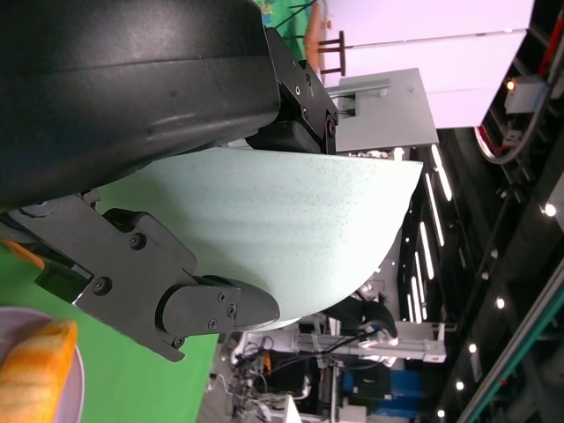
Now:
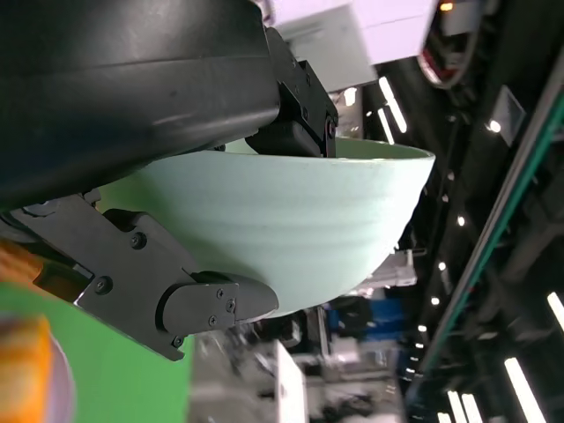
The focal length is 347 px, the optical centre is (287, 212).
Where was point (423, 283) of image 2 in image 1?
[450, 362]
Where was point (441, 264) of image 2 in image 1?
[472, 346]
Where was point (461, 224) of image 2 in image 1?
[500, 306]
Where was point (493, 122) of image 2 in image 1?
[548, 206]
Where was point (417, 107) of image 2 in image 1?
[466, 178]
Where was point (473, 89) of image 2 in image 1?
[529, 169]
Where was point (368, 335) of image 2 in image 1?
[381, 408]
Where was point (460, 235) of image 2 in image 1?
[497, 318]
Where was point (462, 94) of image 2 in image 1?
[516, 172]
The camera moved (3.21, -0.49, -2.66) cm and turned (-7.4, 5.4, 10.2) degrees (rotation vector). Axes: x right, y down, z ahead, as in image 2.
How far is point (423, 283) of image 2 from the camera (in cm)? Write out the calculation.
Match in image 1: (450, 362)
Lens distortion: small
Without the rotation = (450, 362) rotated by (7.4, -5.4, -10.2) degrees = (424, 281)
Shift in y = 281 - 283 = -2 px, too small to triangulate
Depth by eye ≈ 701.6 cm
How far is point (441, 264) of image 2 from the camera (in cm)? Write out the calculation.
Match in image 1: (472, 346)
Lens distortion: small
Without the rotation = (472, 346) rotated by (7.4, -5.4, -10.2) degrees = (442, 263)
Shift in x = 442 - 441 = 1 px, too small to triangulate
Depth by eye ≈ 650.2 cm
